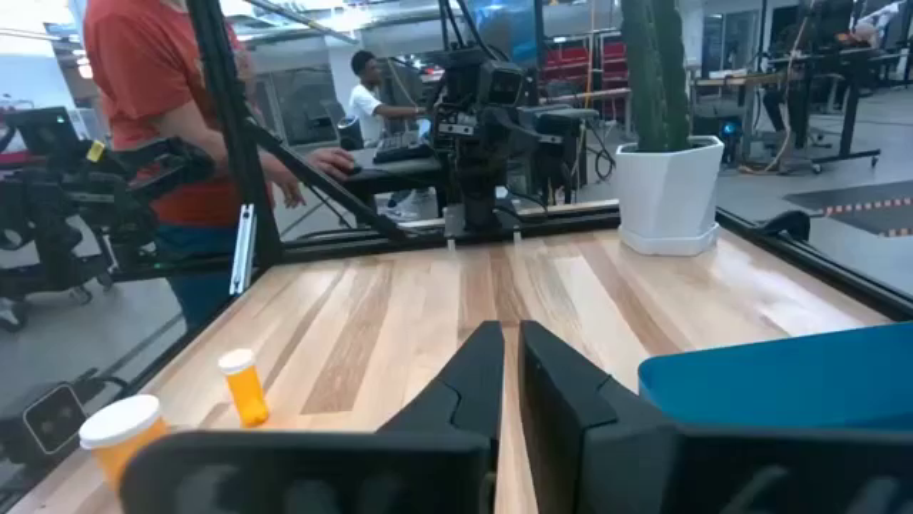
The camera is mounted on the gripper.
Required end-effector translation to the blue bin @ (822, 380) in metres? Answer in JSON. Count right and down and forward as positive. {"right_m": 0.249, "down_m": 0.144, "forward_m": 0.184}
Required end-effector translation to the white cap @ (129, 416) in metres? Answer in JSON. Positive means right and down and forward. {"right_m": -0.240, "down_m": 0.155, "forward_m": 0.158}
